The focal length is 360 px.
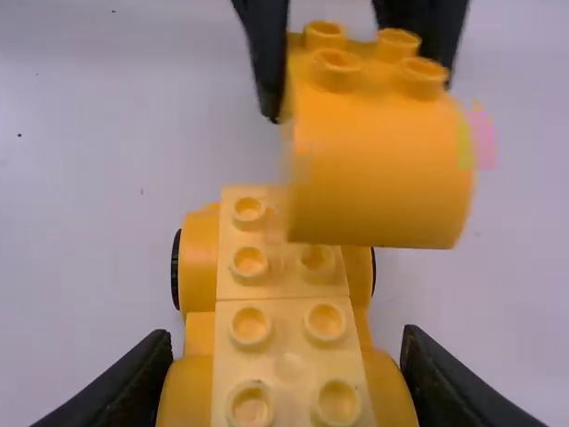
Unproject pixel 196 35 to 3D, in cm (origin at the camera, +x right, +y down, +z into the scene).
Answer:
(-6.2, -12.6, 25.5)

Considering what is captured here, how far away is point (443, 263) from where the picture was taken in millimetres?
147

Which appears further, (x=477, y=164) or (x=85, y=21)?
(x=85, y=21)

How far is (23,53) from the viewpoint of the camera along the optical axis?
0.216 m

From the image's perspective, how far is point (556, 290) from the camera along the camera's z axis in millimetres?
144

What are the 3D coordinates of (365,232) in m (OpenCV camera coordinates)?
(0.015, 0.004, 0.066)

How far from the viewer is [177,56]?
232 millimetres

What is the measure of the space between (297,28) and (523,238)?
21.7 centimetres

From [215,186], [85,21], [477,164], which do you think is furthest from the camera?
[85,21]

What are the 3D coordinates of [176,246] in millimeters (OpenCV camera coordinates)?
(-32, 10, 105)

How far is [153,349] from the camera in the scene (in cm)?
8.1

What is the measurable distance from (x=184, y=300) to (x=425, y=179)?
0.070 meters

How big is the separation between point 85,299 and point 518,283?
164 millimetres

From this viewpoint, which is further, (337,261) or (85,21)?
(85,21)

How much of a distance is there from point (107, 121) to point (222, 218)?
0.122 m

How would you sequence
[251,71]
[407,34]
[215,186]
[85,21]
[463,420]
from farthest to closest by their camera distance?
1. [85,21]
2. [251,71]
3. [215,186]
4. [407,34]
5. [463,420]

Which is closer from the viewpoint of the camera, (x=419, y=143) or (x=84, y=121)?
(x=419, y=143)

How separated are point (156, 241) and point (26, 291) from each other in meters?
0.046

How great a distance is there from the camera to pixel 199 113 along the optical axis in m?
0.195

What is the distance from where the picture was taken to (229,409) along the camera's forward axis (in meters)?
0.068

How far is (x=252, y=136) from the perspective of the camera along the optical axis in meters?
0.187

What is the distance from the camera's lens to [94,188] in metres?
0.153

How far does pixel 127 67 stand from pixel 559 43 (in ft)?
1.164
